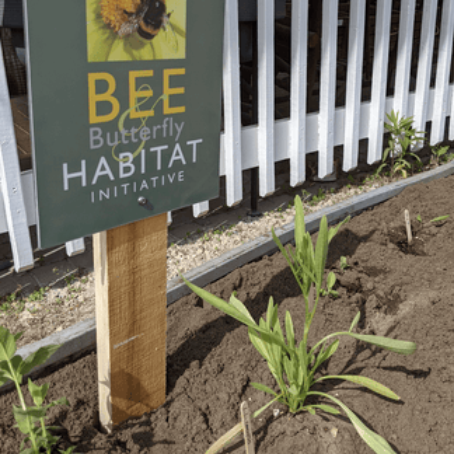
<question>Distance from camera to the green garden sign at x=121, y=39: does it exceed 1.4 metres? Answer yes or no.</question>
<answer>no</answer>
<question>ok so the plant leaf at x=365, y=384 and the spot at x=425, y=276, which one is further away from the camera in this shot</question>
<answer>the spot at x=425, y=276</answer>
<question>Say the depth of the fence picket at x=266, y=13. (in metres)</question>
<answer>1.540 metres</answer>
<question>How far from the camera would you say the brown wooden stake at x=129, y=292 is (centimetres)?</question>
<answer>94.3 centimetres</answer>
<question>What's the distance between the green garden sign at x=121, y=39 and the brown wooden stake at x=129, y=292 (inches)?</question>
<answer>13.4 inches</answer>
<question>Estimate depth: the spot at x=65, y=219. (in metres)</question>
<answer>0.858 metres</answer>
